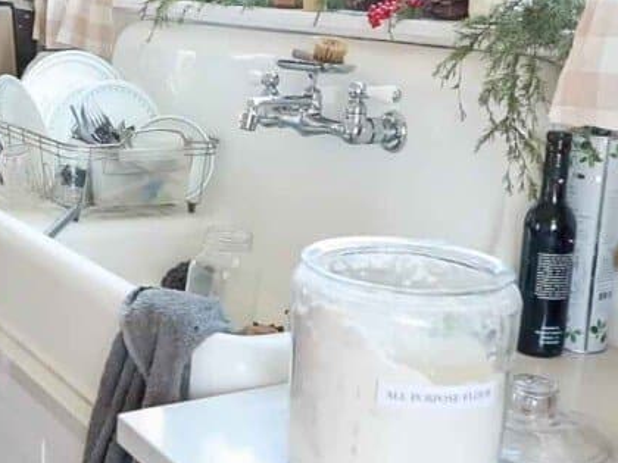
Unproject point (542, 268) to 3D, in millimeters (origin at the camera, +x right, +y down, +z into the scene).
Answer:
(256, 39, 1233)

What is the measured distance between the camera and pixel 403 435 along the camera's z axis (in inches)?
31.9

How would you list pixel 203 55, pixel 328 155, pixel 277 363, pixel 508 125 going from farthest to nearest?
1. pixel 203 55
2. pixel 328 155
3. pixel 508 125
4. pixel 277 363

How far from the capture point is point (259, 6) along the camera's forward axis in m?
1.79

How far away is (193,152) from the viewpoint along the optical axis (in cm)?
180

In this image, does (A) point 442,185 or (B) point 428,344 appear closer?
(B) point 428,344

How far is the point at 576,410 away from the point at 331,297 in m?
0.37

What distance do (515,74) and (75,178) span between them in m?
0.76

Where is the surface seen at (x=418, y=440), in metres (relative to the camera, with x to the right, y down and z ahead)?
(0.08, 0.15, 0.81)

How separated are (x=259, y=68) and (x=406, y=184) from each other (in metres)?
0.41

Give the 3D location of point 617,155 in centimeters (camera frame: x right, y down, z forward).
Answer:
(34, -9, 123)

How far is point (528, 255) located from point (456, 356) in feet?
1.45

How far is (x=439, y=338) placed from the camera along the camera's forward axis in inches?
32.8

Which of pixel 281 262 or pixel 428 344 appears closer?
pixel 428 344

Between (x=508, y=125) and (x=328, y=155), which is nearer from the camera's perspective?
(x=508, y=125)

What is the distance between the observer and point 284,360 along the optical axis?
1074mm

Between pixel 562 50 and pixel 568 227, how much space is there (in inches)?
7.9

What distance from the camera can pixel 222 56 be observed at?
183cm

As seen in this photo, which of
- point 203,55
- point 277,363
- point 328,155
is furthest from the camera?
point 203,55

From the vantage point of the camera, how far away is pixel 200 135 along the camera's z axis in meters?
1.83

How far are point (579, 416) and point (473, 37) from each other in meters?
0.48

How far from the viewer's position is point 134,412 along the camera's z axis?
0.99 m

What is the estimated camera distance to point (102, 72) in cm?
200
